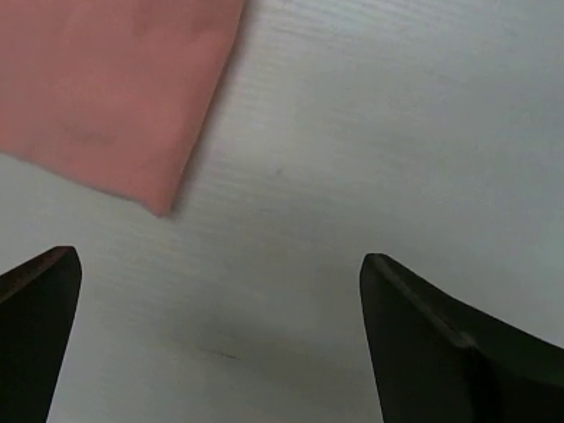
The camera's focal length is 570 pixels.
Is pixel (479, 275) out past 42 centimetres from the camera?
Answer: No.
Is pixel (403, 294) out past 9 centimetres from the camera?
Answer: Yes.
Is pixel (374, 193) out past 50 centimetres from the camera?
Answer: No.
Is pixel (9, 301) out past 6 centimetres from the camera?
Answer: Yes.
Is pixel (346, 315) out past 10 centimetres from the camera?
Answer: Yes.
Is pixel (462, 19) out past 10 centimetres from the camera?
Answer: Yes.
